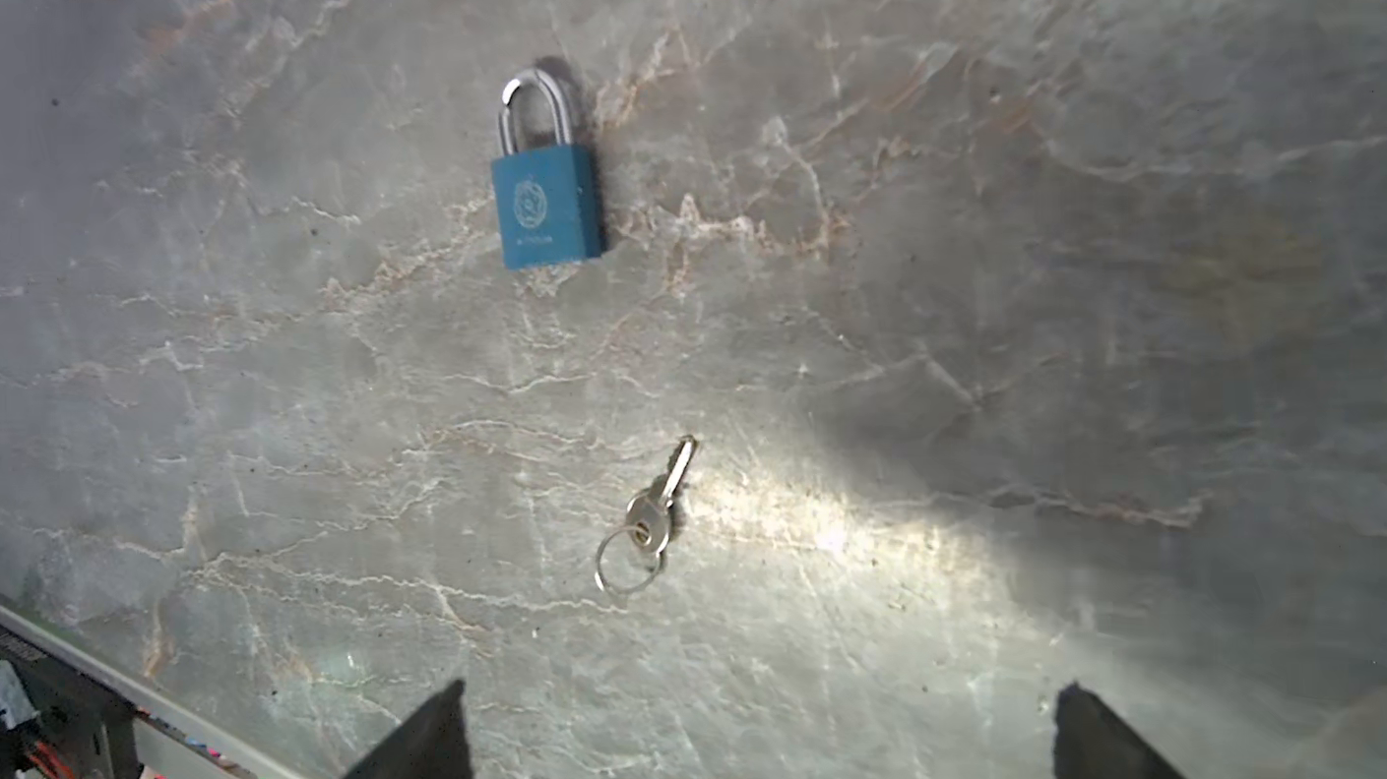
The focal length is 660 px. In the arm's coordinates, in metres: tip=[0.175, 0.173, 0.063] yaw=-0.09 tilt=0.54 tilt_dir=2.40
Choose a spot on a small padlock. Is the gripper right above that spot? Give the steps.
Small padlock: at (544, 195)
Going straight down, the gripper lands at: (859, 565)
Offset right in the picture ≈ -0.071 m
Offset up in the picture ≈ 0.075 m
Picture right, in the arm's axes = (cos(yaw), sin(yaw)) = (cos(-0.09), sin(-0.09)) = (0.996, -0.090)
Picture up, in the arm's axes = (-sin(yaw), cos(yaw)) = (0.090, 0.996)
Move = offset right · picture right + offset up · picture up = -0.071 · (0.996, -0.090) + 0.075 · (0.090, 0.996) = (-0.064, 0.081) m
Target = tip + move = (0.175, 0.173) + (-0.064, 0.081) = (0.111, 0.254) m
Distance to move = √((-0.064)² + 0.081²) = 0.103 m
Lined up (within 0.02 m)? 0.103 ≥ 0.02, so no
